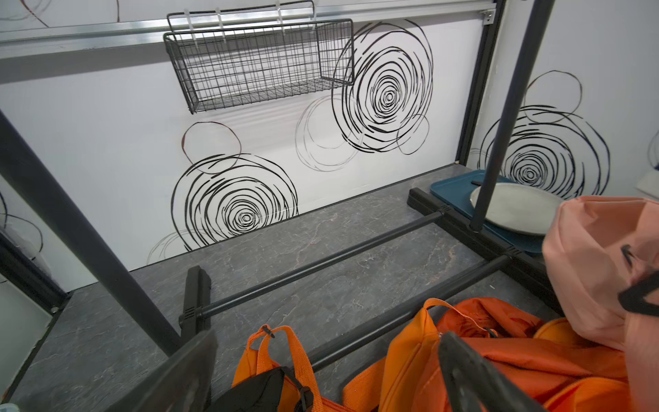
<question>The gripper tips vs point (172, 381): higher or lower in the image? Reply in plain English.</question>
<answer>In the image, the gripper tips appear higher than point (172, 381).</answer>
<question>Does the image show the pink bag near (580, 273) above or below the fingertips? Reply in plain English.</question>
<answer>In the image, the pink bag near (580, 273) is above the fingertips.</answer>
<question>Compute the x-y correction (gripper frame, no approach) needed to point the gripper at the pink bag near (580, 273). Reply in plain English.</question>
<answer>The alignment correction needed for the pink bag near (580, 273) in the end effector's frame is 267mm to the right and 79mm down.</answer>
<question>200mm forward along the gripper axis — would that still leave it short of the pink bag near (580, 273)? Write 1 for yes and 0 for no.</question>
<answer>0</answer>
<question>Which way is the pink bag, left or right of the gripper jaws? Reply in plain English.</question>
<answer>The lateral correction needed for the pink bag is to the right.</answer>
